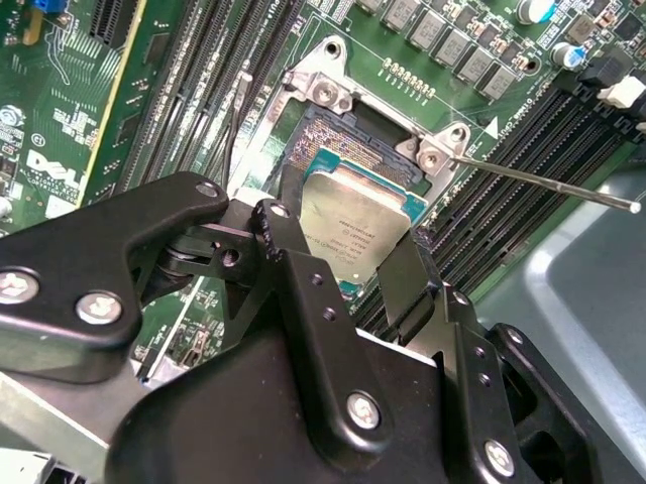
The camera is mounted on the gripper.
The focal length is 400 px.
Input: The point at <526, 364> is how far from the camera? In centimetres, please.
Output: 10.3 centimetres.
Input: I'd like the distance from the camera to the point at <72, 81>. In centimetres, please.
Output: 14.4 centimetres.
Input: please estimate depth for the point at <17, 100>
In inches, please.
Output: 5.8 inches.
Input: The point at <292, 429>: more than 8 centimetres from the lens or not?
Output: No.
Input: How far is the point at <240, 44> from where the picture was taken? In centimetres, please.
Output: 13.6 centimetres.
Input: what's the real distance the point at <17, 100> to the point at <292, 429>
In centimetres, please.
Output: 16.2 centimetres.
